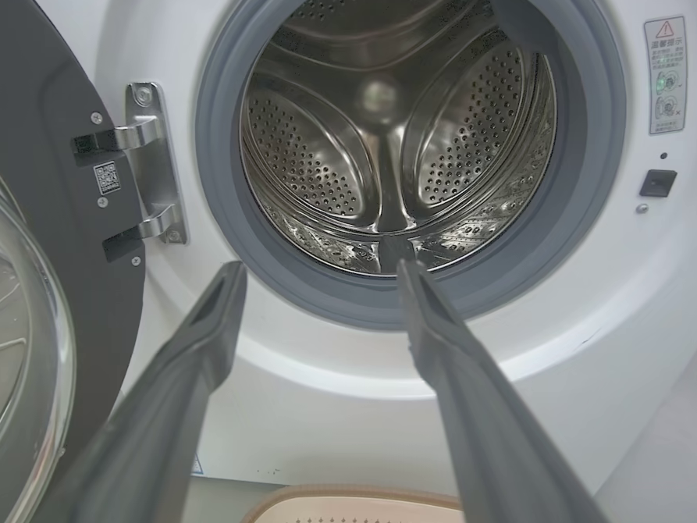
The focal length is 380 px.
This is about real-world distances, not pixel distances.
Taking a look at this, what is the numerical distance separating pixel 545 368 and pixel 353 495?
0.804 feet

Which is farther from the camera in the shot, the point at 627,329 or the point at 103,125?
the point at 627,329

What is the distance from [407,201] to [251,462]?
50.0 cm

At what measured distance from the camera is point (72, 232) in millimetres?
250

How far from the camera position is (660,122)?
290 mm

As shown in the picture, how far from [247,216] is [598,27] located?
305 mm

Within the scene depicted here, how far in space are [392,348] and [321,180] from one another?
389 mm

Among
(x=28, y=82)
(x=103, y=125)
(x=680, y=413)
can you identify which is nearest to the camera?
(x=28, y=82)

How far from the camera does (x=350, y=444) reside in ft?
1.597

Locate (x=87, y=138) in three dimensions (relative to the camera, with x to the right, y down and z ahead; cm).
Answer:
(-17.8, -8.4, 25.0)

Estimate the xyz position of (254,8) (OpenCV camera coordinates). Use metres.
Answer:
(-0.067, -0.178, 0.261)

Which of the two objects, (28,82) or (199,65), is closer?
(28,82)

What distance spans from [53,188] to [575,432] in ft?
1.820

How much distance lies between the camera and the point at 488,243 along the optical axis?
1.396 ft

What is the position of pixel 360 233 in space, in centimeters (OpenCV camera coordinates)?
(2.2, -5.5, 76.3)

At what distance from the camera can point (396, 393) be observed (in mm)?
437

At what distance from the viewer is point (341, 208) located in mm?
744

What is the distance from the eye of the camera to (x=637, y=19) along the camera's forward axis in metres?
0.256

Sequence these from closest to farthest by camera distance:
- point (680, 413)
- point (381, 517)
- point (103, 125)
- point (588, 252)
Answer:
1. point (103, 125)
2. point (588, 252)
3. point (381, 517)
4. point (680, 413)

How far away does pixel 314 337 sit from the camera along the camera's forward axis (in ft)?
1.385

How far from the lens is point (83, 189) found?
0.821 feet

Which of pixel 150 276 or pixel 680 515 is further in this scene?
pixel 680 515

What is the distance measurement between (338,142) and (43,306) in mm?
555
